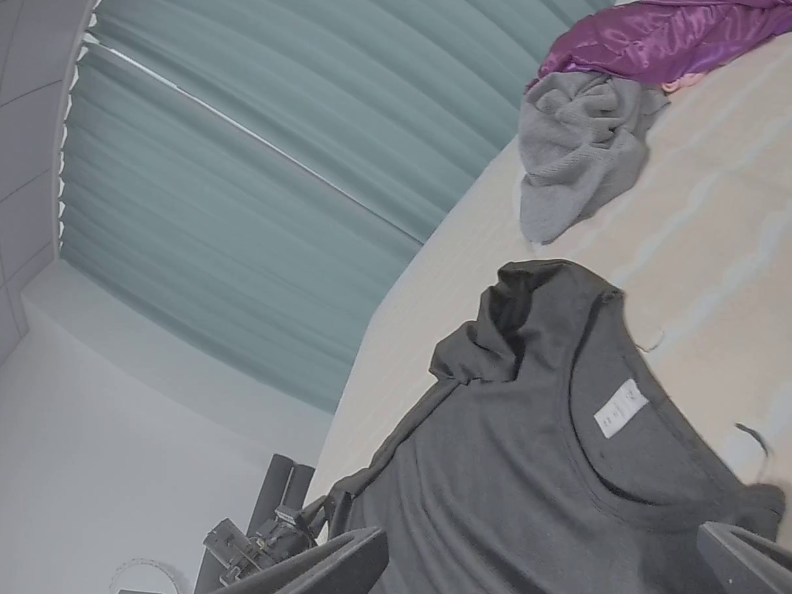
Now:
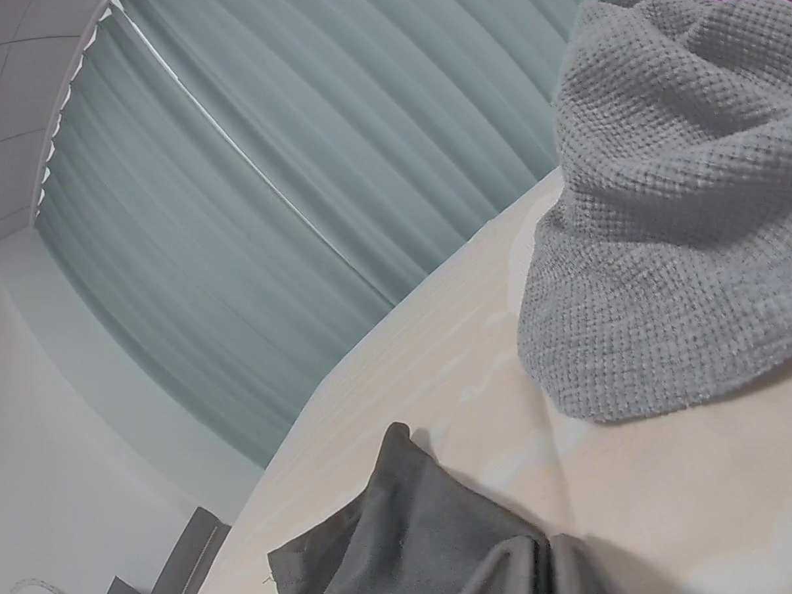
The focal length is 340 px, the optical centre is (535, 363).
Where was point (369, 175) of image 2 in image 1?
[381, 137]
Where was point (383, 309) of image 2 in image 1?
[413, 247]
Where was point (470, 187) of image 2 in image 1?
[469, 132]
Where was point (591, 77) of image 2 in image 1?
[528, 137]
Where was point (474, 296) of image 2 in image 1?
[495, 217]
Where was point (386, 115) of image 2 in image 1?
[385, 84]
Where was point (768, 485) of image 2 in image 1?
[579, 239]
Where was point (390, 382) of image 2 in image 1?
[452, 276]
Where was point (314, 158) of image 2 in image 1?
[329, 132]
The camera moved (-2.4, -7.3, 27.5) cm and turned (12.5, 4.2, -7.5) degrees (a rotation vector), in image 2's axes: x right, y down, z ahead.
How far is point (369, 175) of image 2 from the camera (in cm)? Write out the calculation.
In image 1: (381, 137)
Lens distortion: too large to triangulate
Estimated depth ~ 112.1 cm
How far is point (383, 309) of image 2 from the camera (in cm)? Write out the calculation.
In image 1: (413, 247)
Lens distortion: too large to triangulate
Estimated depth ~ 140.8 cm
